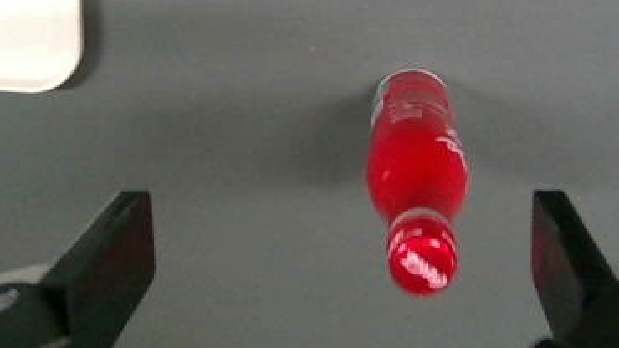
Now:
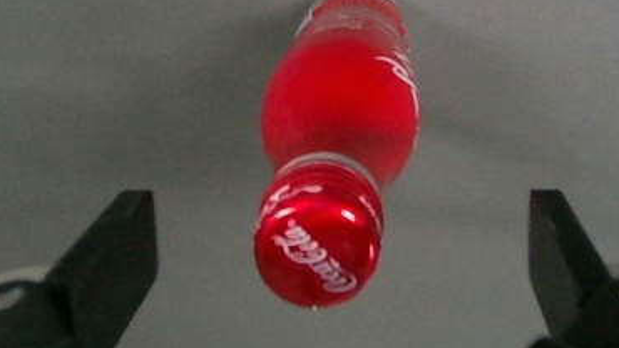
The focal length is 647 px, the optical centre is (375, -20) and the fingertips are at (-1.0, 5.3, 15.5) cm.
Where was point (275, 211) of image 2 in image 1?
[397, 247]
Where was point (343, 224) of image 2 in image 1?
[434, 250]
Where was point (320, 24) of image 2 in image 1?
[394, 113]
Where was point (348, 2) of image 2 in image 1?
[408, 89]
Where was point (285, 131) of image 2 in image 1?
[388, 194]
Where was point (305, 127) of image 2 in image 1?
[400, 192]
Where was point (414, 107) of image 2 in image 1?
[463, 167]
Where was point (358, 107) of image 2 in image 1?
[430, 176]
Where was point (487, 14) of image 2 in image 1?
[506, 76]
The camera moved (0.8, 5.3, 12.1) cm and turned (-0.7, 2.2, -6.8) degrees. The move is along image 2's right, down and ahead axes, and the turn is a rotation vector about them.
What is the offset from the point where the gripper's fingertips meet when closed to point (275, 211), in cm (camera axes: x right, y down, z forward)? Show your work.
Match in image 1: (397, 247)
Lens distortion: small
Without the rotation = (397, 247) rotated by (0.7, -2.2, 6.8) degrees = (341, 237)
Shift in x = 341 − 275 = 66 px
Pixels from centre = 341 − 375 = -34 px
Depth = (focal length × move right − pixels from centre × move ahead) / shift = (647 × 0.8 − (-34) × 12.1) / 66 = (517.6 − (-411.4)) / 66 = 929 / 66 = 14.1 cm
Right of the camera = (x − centre x) × depth / focal length = (275 − 375) × 14.1 / 647 = -2.2 cm
Down from the camera = (y − centre y) × depth / focal length = (211 − (-20)) × 14.1 / 647 = 5.0 cm
From the fingertips = (right, down, depth) − fingertips = (-2.2, 5.0, 14.1) − (-1.0, 5.3, 15.5) = (-1.2, -0.3, -1.4) cm
Between the fingers? yes
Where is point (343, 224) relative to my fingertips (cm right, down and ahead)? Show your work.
Match in image 1: (434, 250)
Lens distortion: small, but the shift is too small to rely on once the turn is undone
Depth by eye ≈ 13.3 cm
Right of the camera = (x − centre x) × depth / focal length = (343 − 375) × 13.3 / 647 = -0.7 cm
Down from the camera = (y − centre y) × depth / focal length = (224 − (-20)) × 13.3 / 647 = 5.0 cm
From the fingertips = (right, down, depth) − fingertips = (-0.7, 5.0, 13.3) − (-1.0, 5.3, 15.5) = (0.3, -0.3, -2.2) cm
Between the fingers? yes
